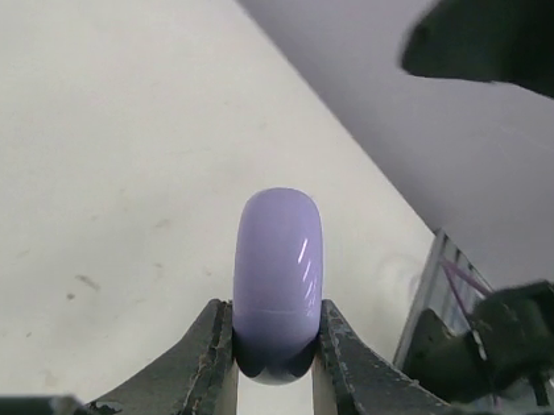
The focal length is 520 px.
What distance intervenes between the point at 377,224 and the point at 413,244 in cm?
7.3

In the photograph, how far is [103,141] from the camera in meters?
0.396

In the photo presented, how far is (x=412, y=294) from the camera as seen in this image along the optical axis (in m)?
0.594

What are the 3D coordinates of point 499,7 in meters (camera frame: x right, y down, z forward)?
(0.071, -0.064, 0.170)

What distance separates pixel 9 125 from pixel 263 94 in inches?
12.79

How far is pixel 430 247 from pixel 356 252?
19.1 cm

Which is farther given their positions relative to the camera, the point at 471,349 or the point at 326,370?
the point at 471,349

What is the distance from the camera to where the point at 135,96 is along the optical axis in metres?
0.453

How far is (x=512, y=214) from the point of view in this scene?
28.61 inches

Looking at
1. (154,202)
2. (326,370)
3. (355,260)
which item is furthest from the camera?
(355,260)

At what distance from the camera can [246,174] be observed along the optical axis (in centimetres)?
50.0

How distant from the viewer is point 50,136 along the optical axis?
1.194 ft

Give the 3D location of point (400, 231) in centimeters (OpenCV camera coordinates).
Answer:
(15.8, 3.1, 66.5)

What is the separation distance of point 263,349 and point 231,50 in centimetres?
56.0

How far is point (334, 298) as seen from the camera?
48.4 cm

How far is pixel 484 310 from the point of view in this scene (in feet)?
1.486

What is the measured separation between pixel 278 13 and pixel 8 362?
61.7 cm

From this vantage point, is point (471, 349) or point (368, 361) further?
point (471, 349)

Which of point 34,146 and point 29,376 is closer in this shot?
point 29,376

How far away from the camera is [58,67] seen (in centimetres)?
40.9

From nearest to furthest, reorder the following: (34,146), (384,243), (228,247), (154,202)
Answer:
(34,146)
(154,202)
(228,247)
(384,243)

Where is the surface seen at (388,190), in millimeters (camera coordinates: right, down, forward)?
(152, -22, 709)

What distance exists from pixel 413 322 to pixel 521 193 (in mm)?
284
